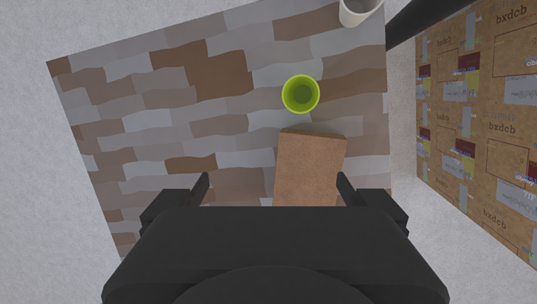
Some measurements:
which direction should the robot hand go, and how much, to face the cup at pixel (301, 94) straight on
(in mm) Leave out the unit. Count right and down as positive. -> [+63, -15]
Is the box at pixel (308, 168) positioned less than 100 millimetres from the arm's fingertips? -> No
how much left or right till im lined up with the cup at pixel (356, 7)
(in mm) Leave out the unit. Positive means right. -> +161
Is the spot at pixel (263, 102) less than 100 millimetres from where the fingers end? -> No
